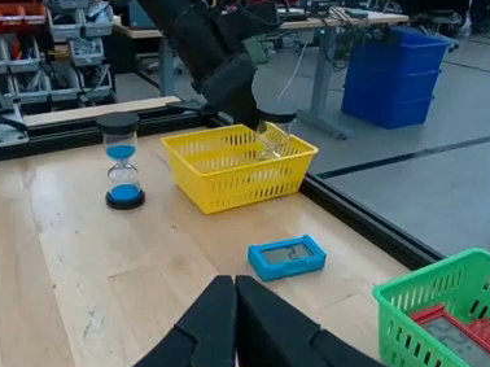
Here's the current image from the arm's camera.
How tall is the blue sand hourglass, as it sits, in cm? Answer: 9.8cm
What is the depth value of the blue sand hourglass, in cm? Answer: 47.8cm
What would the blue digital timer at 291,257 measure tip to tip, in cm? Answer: 6.6cm
